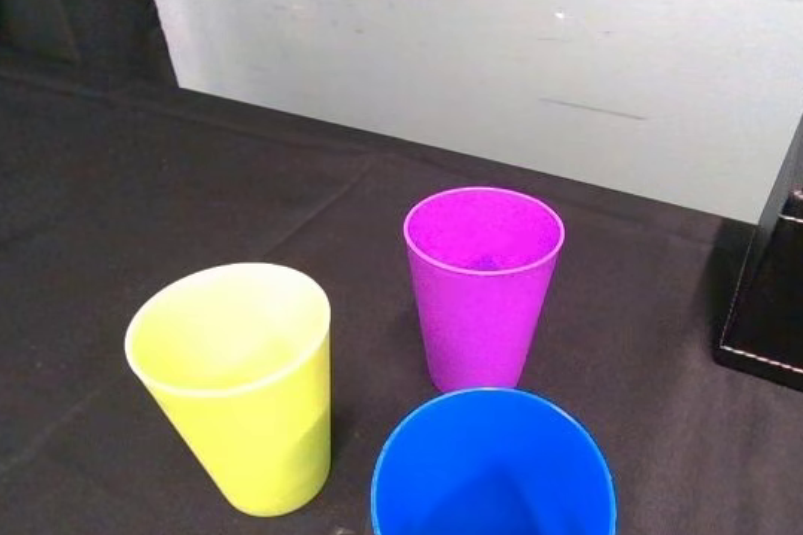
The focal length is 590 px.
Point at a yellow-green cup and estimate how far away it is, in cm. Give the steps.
Location: (228, 344)
Endpoints: (227, 266), (227, 499)
Size in pixels = 499 - 266 = 233 px
Actual size ≈ 8.7 cm
Distance from the camera = focal length · actual size / size in pixels = 590 · 8.7 / 233 = 22.0 cm
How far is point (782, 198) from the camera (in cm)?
24.4
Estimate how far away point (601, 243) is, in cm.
37.1
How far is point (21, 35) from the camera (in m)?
0.713
